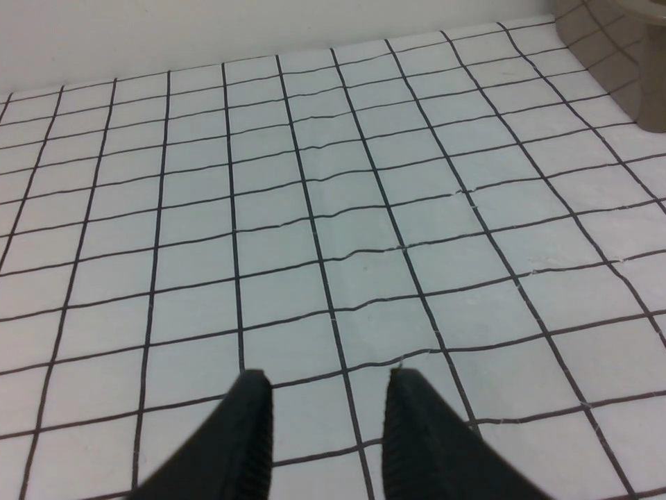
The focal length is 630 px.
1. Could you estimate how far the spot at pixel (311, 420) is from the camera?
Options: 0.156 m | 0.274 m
0.274 m
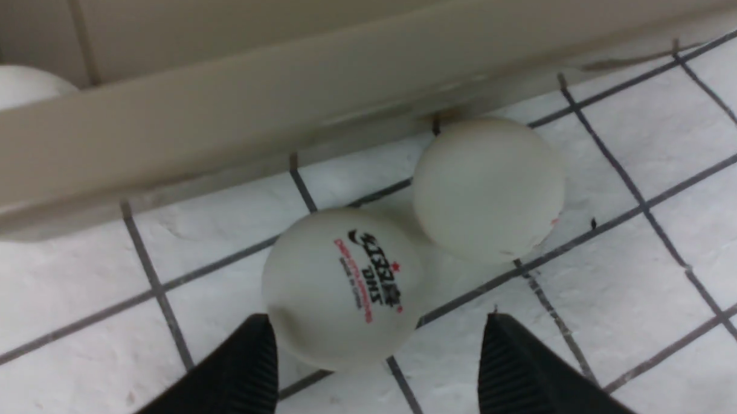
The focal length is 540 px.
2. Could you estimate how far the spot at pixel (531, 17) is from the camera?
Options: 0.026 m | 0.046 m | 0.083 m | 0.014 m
0.083 m
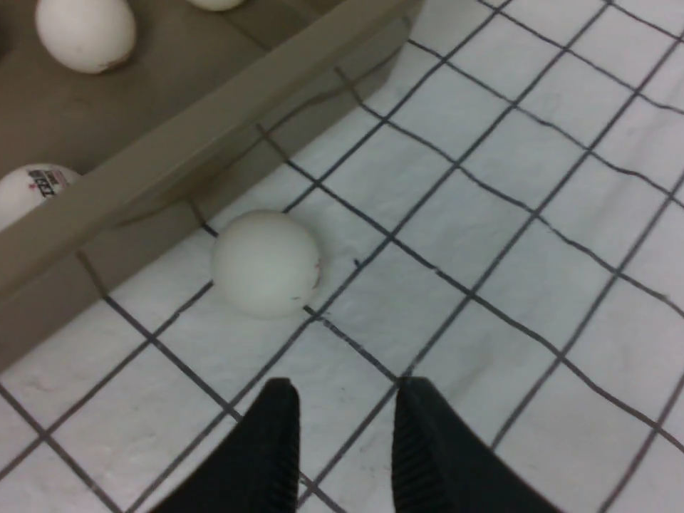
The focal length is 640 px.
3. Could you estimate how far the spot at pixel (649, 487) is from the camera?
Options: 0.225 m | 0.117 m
0.225 m
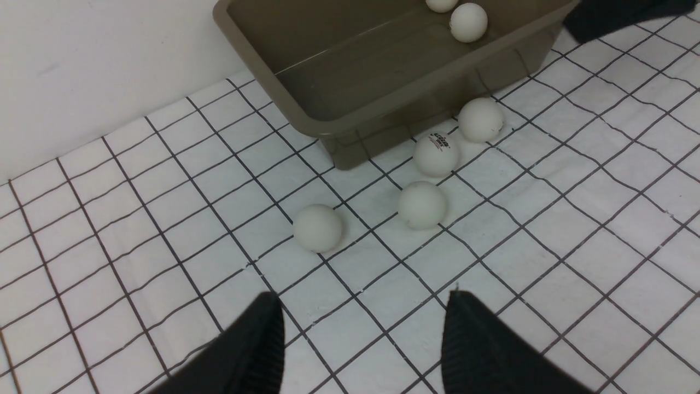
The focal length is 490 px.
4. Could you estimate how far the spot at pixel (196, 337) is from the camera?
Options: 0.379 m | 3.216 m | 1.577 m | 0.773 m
0.379 m
